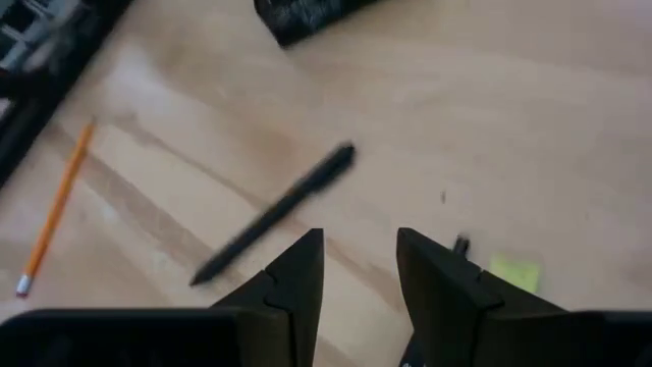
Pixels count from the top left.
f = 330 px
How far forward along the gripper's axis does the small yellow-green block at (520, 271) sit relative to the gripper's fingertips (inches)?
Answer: Something like 1.3 inches.
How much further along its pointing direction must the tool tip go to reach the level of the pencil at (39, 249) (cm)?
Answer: 17.1 centimetres forward.
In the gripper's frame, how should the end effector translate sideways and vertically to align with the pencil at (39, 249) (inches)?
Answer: Shift 11.2 inches to the left and 4.3 inches down.
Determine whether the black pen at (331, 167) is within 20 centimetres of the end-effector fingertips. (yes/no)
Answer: Yes.
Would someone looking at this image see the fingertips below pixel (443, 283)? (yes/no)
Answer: No.
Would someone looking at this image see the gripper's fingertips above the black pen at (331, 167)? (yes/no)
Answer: No.
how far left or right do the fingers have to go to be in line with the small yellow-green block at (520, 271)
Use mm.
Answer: I'd say 79 millimetres to the right.
